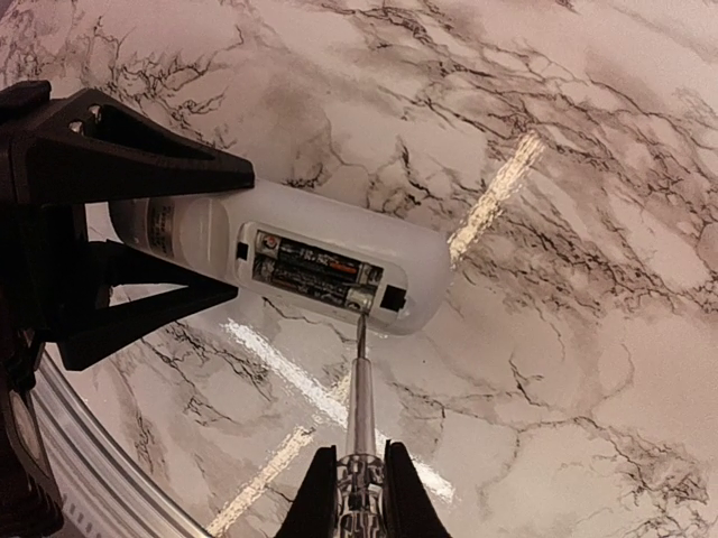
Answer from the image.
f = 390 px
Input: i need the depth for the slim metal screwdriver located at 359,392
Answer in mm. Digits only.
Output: 108
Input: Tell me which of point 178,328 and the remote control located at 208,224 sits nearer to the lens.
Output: remote control located at 208,224
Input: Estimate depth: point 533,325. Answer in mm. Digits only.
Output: 164
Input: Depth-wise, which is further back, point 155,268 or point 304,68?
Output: point 304,68
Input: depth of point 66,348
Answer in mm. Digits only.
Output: 113
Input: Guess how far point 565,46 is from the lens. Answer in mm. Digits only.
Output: 160
